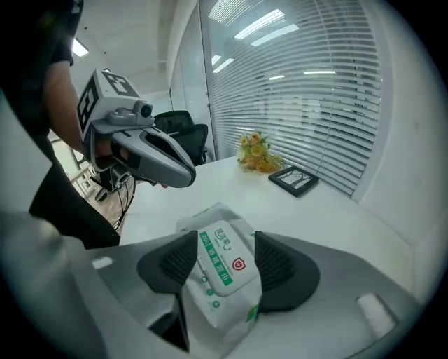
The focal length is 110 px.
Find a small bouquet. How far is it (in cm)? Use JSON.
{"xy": [254, 156], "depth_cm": 39.1}
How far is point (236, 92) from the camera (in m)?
0.578
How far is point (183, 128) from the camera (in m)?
0.701
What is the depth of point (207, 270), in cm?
11.1
